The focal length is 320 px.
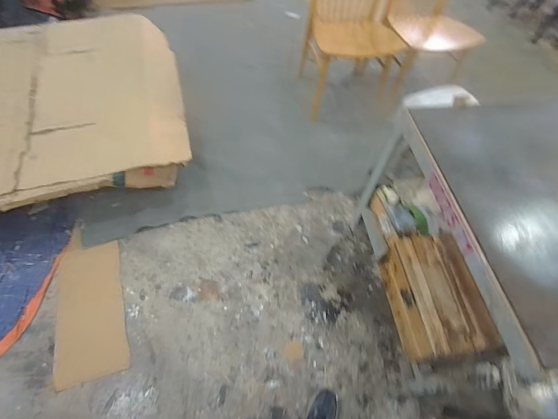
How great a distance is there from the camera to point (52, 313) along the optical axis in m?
1.359

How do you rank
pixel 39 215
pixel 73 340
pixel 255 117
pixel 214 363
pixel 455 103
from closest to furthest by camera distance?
pixel 455 103 → pixel 214 363 → pixel 73 340 → pixel 39 215 → pixel 255 117

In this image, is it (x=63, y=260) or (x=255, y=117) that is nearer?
(x=63, y=260)

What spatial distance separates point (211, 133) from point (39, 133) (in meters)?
0.761

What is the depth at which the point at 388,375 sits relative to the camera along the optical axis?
4.125 feet

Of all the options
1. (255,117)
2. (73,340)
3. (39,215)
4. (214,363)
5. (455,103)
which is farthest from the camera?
(255,117)

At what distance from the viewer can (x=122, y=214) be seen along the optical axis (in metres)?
1.560

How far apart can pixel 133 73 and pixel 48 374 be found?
137.4 centimetres

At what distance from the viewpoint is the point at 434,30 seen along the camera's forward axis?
179.8cm

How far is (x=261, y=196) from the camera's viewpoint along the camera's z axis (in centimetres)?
177.6

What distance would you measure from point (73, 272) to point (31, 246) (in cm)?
23.3

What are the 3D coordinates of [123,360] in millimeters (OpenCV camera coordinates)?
(-678, 661, 1446)

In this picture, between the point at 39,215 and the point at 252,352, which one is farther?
the point at 39,215

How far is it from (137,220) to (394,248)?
118.4cm

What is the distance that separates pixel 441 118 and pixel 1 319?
5.876 feet

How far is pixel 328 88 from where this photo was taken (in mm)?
2144

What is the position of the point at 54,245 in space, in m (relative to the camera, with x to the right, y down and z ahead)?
(-1.003, 0.157, 1.471)

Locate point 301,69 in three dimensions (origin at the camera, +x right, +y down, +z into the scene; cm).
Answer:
(14.6, -89.6, 200.8)

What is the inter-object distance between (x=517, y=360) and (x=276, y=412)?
0.829m

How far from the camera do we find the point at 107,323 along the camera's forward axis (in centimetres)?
146.1

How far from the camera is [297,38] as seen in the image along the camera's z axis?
8.356ft

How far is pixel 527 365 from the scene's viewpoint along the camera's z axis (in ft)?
2.150
